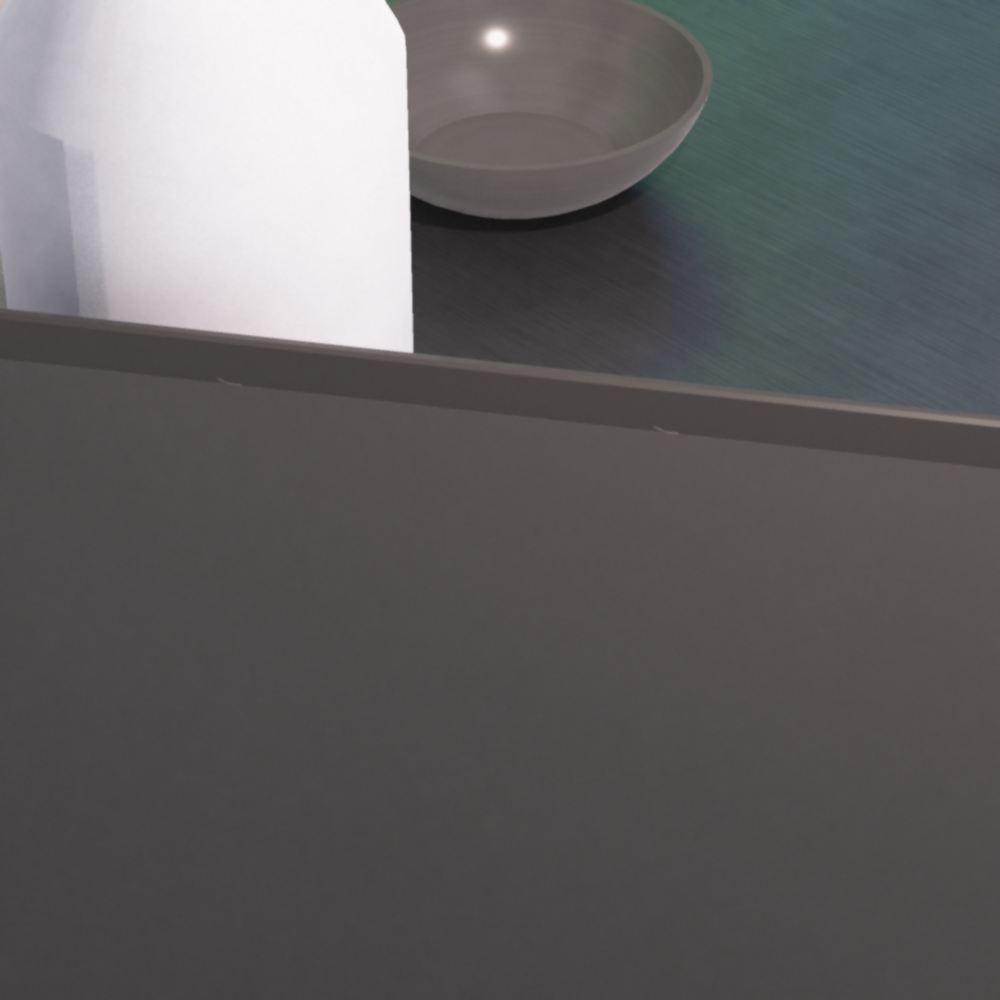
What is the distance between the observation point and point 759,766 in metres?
0.613

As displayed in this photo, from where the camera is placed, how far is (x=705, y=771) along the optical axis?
616mm

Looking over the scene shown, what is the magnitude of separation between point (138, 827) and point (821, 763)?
0.139 meters

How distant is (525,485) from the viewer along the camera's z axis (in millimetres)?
612

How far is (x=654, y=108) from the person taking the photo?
1.084 metres

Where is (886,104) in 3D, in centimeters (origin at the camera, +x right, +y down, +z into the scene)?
(13.7, -14.0, 112.0)

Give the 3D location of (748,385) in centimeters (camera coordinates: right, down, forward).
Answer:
(7.7, -3.5, 97.4)

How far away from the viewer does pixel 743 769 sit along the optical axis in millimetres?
614

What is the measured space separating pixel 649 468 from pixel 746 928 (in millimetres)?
93

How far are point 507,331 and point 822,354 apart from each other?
9.9 cm

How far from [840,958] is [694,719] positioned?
0.181 ft

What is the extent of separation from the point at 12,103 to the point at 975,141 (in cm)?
53.5

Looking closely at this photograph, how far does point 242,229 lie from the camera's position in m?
0.632

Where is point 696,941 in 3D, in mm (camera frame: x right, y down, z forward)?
(39, 87, 622)

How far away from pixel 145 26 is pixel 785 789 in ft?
0.637

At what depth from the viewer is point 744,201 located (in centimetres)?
106.5

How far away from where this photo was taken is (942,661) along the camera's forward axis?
603 millimetres

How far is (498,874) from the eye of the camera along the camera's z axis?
62.7 centimetres
